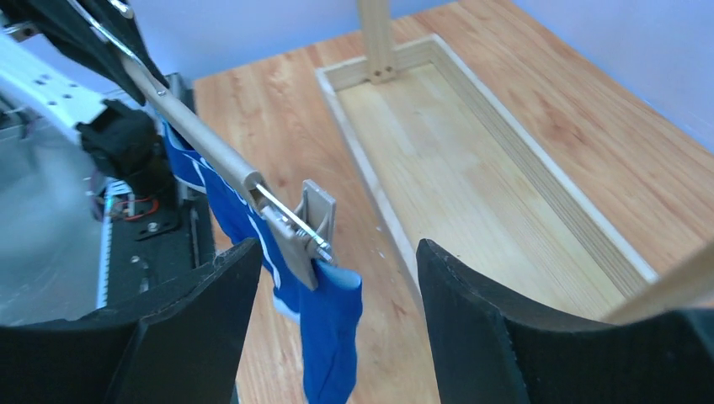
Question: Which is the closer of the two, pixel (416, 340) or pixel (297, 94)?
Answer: Looks like pixel (416, 340).

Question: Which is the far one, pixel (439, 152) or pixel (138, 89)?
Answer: My answer is pixel (439, 152).

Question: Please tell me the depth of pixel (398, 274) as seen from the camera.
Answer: The camera is 18.0 inches from pixel (398, 274).

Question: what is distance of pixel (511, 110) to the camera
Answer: Maybe 23.5 inches.

